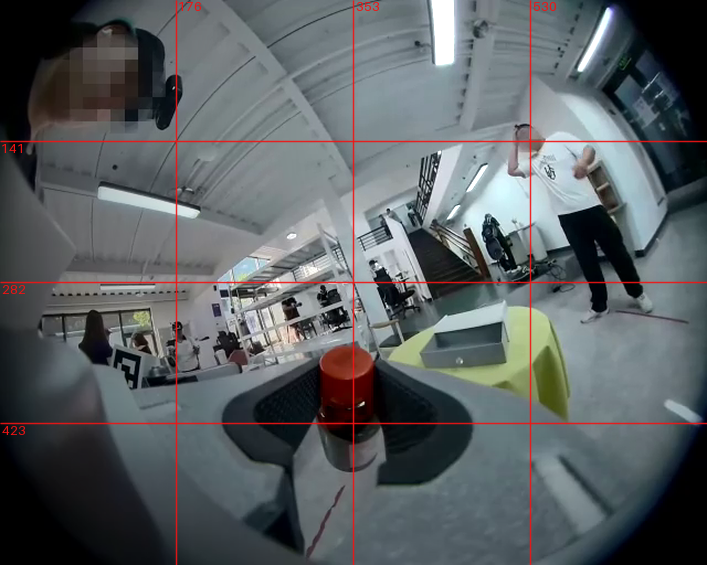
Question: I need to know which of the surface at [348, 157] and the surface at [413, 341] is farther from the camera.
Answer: surface at [348, 157]

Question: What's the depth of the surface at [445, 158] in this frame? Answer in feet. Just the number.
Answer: 8.5

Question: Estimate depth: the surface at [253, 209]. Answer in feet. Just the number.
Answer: 7.6

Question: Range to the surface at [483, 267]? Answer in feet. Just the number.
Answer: 10.7

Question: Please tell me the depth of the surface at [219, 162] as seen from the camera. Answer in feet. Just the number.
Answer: 4.3

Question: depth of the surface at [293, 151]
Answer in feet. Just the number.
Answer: 5.4

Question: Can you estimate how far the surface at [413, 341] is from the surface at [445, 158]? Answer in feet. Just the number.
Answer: 11.8

